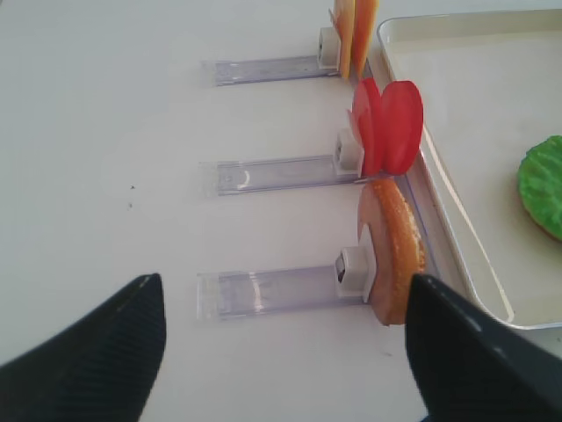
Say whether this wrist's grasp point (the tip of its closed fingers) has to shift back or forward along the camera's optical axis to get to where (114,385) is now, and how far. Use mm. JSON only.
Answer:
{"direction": "back", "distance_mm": 32}

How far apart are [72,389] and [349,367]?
0.844 feet

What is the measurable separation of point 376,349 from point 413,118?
172 mm

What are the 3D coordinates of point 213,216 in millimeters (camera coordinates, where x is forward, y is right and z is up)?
(372, -59, -22)

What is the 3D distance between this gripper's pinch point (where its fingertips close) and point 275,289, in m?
0.22

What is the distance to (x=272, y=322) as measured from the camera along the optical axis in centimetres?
31.8

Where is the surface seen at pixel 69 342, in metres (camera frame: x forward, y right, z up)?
(0.082, -0.040, -0.028)

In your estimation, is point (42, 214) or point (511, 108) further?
point (511, 108)

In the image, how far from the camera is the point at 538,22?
506 millimetres

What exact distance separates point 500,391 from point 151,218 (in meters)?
0.34

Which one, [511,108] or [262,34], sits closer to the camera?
[511,108]

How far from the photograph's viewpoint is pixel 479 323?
0.292 ft

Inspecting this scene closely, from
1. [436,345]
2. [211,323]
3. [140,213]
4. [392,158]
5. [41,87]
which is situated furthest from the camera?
[41,87]

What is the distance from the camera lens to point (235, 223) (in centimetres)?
36.8

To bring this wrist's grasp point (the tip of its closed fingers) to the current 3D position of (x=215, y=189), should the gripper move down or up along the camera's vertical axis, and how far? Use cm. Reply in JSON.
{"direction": "up", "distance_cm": 3.0}

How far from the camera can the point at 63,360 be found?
75mm

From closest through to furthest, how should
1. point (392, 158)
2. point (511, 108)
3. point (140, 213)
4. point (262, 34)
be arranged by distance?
point (392, 158), point (140, 213), point (511, 108), point (262, 34)

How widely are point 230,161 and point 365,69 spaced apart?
191 millimetres

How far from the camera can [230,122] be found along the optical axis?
1.441 ft

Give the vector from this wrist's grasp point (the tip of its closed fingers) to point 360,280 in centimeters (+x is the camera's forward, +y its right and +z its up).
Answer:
(18.0, 5.4, -3.4)

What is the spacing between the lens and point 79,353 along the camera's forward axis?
3.05 inches

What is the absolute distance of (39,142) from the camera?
427mm

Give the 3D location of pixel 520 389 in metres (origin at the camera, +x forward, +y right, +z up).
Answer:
(0.066, 0.037, -0.030)

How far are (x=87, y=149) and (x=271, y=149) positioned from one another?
0.18 meters

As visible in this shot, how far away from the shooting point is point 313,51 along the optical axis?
0.50m

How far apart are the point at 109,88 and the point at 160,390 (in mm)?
324

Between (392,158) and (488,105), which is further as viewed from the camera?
(488,105)
